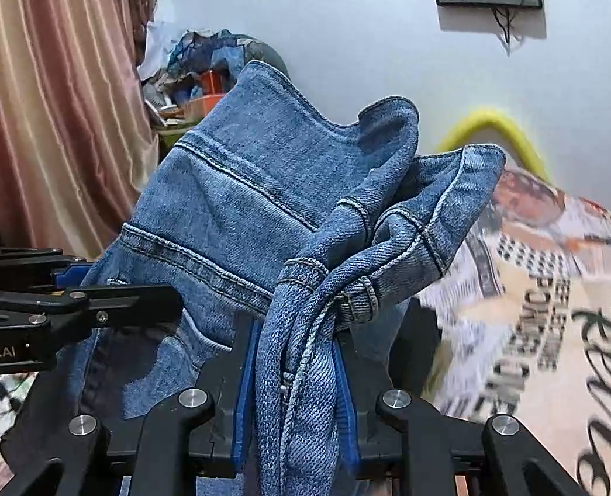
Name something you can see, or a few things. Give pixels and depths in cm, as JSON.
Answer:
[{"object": "printed cover", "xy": [591, 322], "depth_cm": 33.4}, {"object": "waistband", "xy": [358, 253], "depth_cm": 12.4}]

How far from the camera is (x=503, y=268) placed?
1.551 ft

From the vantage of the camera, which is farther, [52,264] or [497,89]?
[497,89]

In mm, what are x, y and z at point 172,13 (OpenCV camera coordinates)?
(-755, -1365, 1666)

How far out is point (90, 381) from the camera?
0.449 ft

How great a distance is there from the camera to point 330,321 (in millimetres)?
107

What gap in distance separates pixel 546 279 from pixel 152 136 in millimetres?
1659

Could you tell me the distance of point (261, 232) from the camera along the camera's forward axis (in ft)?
0.487

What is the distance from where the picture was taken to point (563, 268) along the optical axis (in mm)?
439

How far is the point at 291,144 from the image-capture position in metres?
0.164

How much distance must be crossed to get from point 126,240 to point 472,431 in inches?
6.05

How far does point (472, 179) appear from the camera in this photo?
13.6 cm

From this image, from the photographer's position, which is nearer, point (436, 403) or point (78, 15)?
point (436, 403)

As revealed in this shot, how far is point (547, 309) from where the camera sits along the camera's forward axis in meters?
0.397

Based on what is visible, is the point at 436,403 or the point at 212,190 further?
the point at 436,403

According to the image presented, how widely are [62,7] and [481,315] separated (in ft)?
6.259

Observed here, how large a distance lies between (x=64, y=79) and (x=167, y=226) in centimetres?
163.1

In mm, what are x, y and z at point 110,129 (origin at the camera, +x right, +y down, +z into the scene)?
(-892, -544, 1424)
